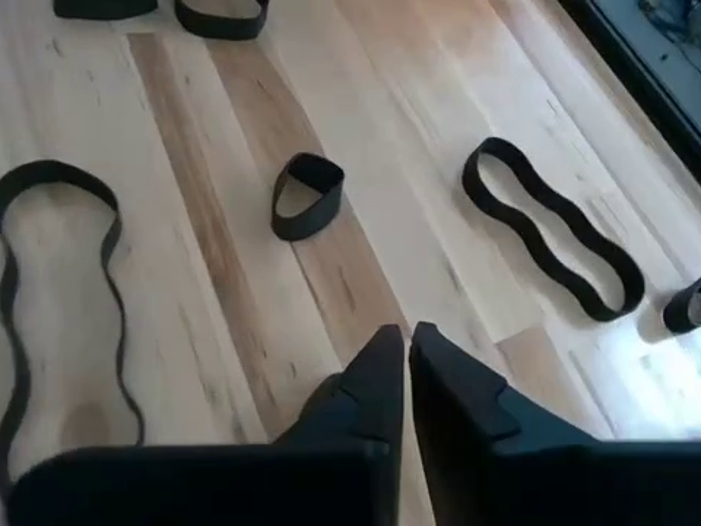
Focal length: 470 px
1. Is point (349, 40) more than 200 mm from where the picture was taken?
yes
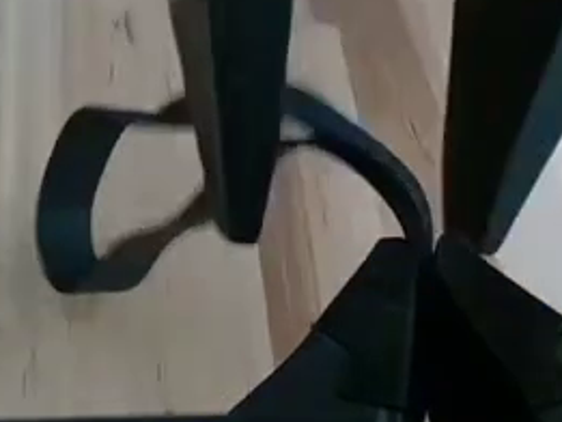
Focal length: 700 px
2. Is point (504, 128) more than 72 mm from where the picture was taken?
yes
